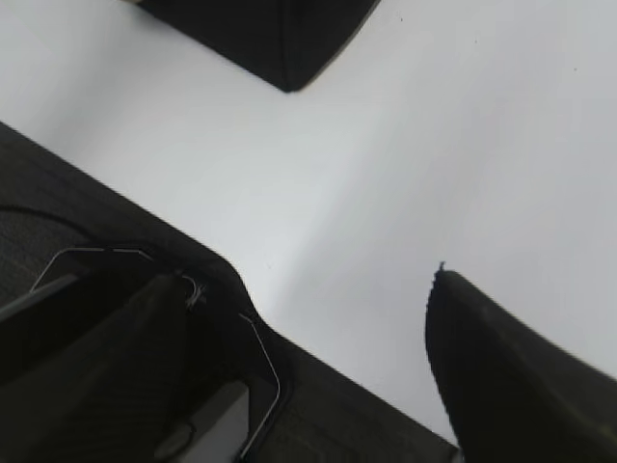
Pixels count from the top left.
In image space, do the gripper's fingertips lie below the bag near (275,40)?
yes

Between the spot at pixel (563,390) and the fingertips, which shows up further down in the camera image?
the spot at pixel (563,390)

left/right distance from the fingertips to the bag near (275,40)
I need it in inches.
0.6 left

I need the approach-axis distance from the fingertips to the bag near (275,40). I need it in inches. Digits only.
8.3

